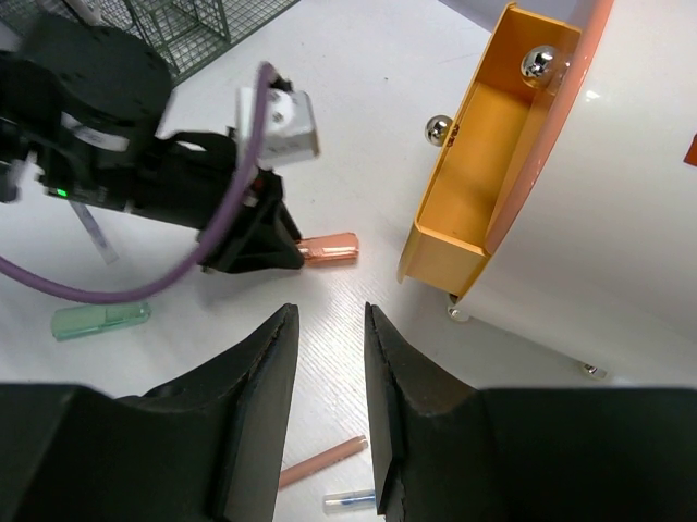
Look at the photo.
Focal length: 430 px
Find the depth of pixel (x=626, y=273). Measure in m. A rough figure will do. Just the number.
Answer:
0.21
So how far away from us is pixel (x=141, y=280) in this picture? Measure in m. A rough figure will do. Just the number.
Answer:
0.41
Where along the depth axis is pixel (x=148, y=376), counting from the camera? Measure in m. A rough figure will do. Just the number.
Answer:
0.37
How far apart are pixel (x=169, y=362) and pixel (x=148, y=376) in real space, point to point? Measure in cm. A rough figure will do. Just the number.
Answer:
2
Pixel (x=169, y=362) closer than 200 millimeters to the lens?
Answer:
No.
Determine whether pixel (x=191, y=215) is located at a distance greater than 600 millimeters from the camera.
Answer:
No.
